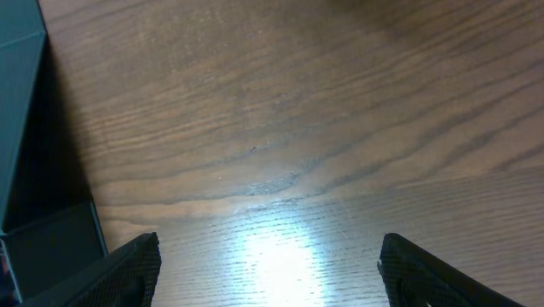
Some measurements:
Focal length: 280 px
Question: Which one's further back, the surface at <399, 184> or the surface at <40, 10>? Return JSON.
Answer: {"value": "surface at <40, 10>"}

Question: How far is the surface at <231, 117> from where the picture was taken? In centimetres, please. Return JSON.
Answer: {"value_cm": 23.7}

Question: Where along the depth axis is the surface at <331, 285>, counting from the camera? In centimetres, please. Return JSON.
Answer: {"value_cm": 24.4}

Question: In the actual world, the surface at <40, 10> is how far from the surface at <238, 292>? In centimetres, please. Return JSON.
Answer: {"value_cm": 32.1}

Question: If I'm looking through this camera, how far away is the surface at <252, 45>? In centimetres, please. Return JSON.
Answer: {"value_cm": 22.4}

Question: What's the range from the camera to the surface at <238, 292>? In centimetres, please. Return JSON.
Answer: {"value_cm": 26.4}

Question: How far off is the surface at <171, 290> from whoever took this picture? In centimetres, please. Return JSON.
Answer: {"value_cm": 27.9}

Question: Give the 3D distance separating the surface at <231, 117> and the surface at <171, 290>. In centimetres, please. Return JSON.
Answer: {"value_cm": 18.5}

